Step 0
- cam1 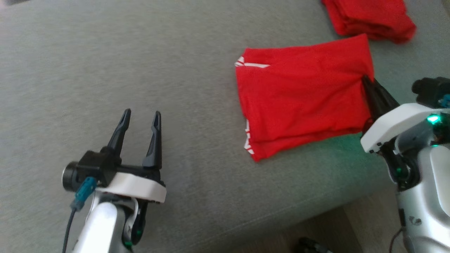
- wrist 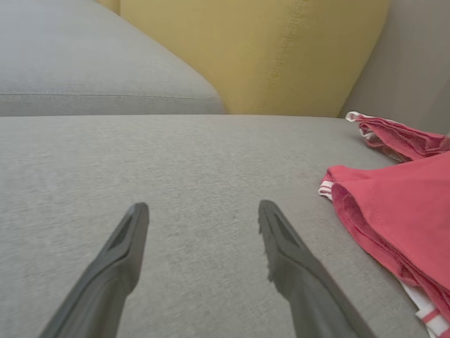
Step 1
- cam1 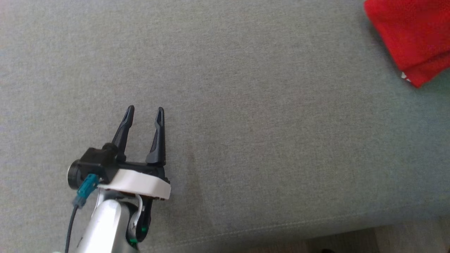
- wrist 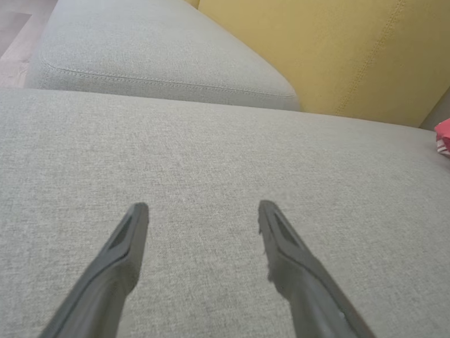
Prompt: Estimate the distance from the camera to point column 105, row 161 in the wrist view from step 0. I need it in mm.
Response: 231

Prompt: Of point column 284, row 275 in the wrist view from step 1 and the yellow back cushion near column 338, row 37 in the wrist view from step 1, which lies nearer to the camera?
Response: point column 284, row 275 in the wrist view from step 1

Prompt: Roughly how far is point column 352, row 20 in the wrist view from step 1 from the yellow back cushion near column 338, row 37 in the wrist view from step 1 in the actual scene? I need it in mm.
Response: 40

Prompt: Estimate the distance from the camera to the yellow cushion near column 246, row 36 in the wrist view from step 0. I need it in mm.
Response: 632

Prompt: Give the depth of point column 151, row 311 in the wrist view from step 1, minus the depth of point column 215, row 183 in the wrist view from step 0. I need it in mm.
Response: -116

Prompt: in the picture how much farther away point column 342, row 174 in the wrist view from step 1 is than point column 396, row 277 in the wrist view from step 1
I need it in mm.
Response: 88

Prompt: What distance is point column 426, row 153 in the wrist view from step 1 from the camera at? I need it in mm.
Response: 412

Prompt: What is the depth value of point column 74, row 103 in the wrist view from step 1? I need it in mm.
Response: 277

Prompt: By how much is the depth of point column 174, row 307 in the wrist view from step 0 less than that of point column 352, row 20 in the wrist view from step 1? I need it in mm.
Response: 457

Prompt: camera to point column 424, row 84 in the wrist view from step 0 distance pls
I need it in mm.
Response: 659

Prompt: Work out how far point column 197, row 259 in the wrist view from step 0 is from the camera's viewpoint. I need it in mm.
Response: 170

